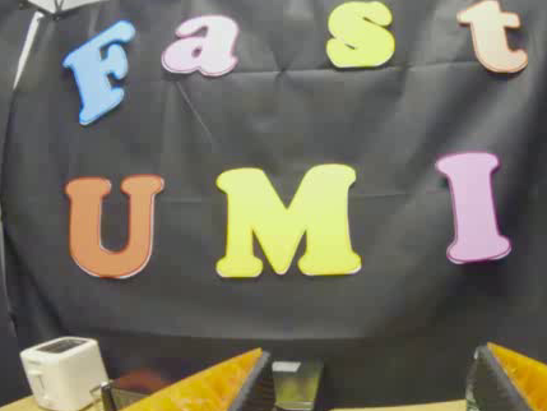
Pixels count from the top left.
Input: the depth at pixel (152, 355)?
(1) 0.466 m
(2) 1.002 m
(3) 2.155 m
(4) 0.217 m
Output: 2
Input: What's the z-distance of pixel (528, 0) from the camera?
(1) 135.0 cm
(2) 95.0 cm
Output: 2
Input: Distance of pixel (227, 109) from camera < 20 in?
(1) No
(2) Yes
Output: 1
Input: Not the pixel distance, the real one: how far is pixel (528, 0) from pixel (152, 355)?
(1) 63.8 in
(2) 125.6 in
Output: 1
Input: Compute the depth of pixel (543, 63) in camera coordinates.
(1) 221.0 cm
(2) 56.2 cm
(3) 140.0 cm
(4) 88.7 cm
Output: 4
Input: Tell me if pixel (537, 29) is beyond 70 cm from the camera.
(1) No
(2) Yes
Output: 2
